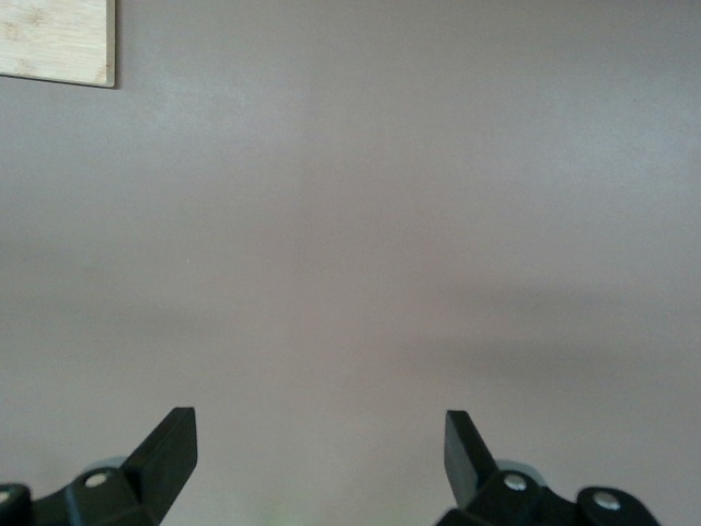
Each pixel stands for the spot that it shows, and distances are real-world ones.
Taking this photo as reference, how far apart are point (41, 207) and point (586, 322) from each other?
2.368ft

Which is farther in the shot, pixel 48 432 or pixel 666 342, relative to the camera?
pixel 48 432

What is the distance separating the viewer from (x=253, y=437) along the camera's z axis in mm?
599

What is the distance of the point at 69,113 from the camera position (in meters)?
0.516

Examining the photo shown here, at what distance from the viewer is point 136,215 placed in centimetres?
54.0

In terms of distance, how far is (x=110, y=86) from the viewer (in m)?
0.502

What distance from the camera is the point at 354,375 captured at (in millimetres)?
574

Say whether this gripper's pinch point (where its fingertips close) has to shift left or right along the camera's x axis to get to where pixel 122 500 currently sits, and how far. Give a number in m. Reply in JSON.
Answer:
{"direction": "left", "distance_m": 0.046}

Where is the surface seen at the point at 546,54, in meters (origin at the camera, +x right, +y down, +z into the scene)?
(0.222, -0.243, 0.485)

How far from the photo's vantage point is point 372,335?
0.561m

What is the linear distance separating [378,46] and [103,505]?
19.95 inches

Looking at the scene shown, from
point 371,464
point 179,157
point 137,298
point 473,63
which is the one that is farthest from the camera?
point 371,464

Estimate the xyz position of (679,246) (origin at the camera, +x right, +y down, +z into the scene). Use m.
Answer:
(0.407, -0.023, 0.524)

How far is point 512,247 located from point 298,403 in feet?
1.158

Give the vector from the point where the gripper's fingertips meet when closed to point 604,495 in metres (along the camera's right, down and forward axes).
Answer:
(0.068, -0.007, -0.068)

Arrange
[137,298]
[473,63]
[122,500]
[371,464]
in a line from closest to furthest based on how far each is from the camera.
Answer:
[122,500]
[473,63]
[137,298]
[371,464]

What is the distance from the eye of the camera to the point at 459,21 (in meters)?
0.481

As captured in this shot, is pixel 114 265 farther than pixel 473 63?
Yes

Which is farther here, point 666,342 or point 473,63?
point 666,342

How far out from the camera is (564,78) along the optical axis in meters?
0.489

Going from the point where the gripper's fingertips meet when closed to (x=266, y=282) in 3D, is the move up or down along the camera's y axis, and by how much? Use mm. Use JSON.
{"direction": "up", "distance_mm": 37}

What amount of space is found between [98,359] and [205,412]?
16.5 centimetres

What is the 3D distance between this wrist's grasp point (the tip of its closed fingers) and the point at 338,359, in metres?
0.412

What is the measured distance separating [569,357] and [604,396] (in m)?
0.076

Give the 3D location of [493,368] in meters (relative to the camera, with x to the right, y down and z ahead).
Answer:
(0.187, 0.139, 0.565)

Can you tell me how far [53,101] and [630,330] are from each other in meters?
0.784

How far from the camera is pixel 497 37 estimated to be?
48.3cm
